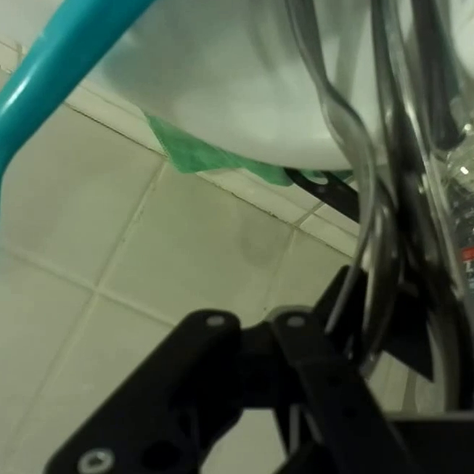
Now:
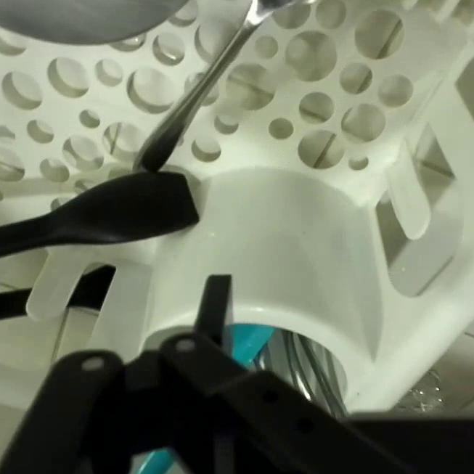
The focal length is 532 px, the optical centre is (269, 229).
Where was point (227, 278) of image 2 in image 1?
moved
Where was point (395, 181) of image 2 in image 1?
out of view
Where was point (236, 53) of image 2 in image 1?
out of view
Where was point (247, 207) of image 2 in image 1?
out of view
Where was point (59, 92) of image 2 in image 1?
out of view
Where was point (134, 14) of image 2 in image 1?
out of view
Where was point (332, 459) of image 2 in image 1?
on the gripper
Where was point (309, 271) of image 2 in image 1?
out of view
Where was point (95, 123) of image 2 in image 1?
out of view
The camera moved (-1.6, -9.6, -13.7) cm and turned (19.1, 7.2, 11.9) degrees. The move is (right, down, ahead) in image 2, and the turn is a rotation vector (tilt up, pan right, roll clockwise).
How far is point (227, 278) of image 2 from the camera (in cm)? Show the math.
Same point in image 1: it moved, so can't triangulate
Depth ≈ 15.4 cm
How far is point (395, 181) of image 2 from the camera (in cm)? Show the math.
Same point in image 1: out of view, so can't triangulate
Depth ≈ 28.4 cm
